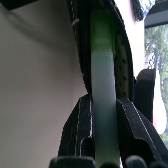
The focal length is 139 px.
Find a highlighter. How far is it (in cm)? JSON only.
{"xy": [103, 116], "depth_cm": 7.8}
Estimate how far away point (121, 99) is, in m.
0.083
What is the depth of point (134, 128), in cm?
6.0
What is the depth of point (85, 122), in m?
0.062
